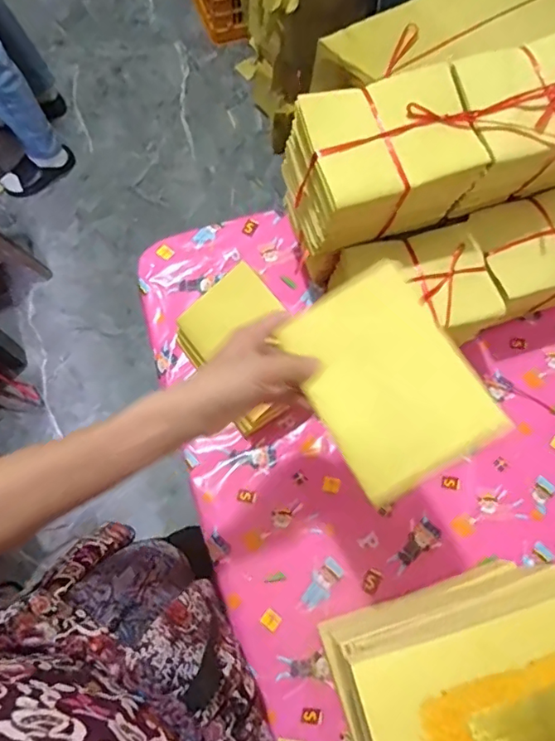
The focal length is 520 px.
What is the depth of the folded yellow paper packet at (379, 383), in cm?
41.3
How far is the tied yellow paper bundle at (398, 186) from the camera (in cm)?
56.5
